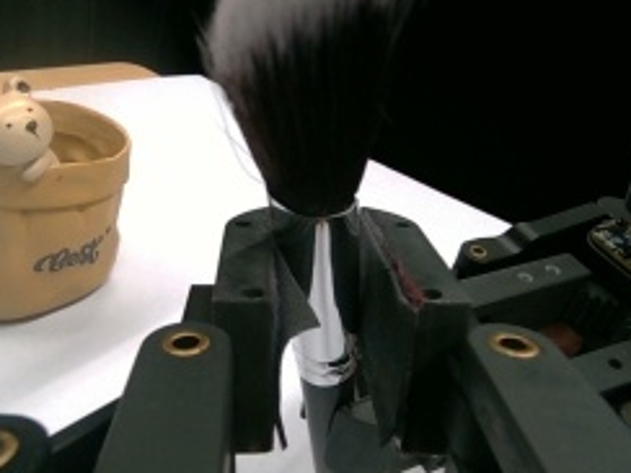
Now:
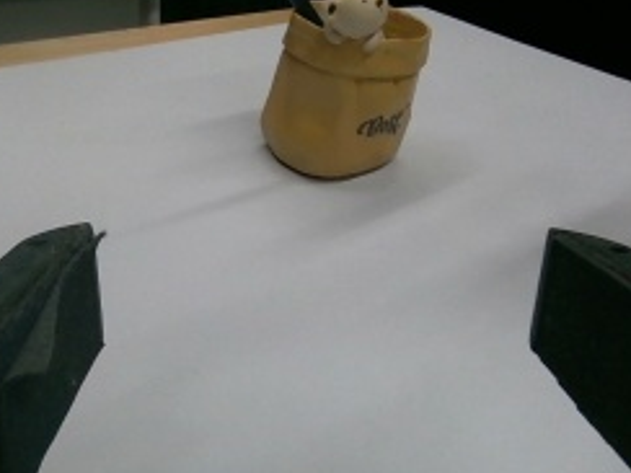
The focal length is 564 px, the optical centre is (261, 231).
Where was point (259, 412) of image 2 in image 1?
out of view
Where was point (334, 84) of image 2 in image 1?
out of view
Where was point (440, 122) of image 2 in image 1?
[179, 225]
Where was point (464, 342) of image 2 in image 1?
out of view
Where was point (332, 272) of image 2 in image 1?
out of view
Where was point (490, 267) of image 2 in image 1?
hidden
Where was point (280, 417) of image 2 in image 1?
out of view
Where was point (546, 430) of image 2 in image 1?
out of view
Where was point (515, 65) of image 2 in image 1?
hidden
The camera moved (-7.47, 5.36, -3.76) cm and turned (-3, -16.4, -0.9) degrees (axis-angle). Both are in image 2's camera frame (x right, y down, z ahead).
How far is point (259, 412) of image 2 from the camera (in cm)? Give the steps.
Same point in image 1: out of view, so can't triangulate
Estimated depth ≈ 18.5 cm
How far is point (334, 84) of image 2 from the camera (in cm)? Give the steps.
Same point in image 1: out of view, so can't triangulate
Estimated depth ≈ 27.8 cm
